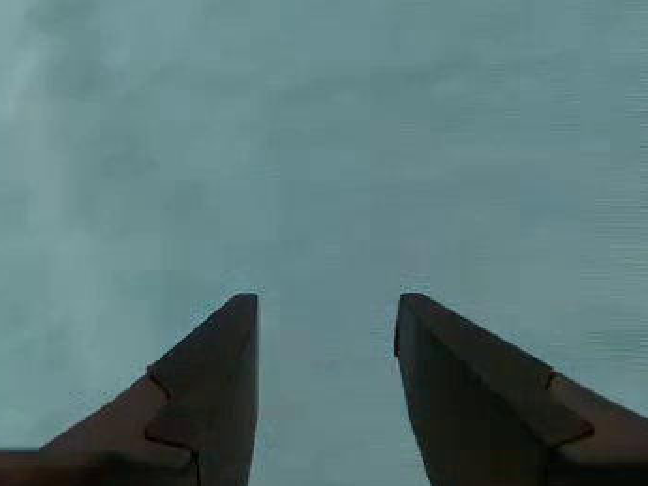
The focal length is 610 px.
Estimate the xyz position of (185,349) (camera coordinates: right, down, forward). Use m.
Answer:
(-0.018, 0.014, 0.078)

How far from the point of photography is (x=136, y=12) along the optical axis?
0.183 meters

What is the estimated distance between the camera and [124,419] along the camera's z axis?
61 mm

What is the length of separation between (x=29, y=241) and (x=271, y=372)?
8.6 centimetres

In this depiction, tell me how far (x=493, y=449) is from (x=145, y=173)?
5.35 inches

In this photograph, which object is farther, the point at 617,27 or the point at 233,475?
the point at 617,27

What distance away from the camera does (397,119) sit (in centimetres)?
16.8

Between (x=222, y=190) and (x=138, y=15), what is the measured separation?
6.3 cm

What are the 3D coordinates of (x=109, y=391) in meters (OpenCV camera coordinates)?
(-0.063, 0.043, 0.174)

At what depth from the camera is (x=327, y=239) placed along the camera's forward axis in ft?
0.553

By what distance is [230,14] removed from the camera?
7.02 inches

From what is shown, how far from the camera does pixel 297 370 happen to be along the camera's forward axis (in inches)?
6.55

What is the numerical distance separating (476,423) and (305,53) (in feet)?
0.413

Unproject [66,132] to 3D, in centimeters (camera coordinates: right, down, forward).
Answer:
(-8.1, -3.5, 18.3)

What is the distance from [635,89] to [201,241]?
0.121m

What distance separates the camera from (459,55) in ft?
0.539

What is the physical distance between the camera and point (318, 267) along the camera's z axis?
0.168 m

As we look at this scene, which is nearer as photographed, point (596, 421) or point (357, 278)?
point (596, 421)

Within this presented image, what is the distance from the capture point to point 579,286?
0.515ft

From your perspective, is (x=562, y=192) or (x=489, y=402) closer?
(x=489, y=402)

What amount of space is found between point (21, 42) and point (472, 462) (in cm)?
18.6
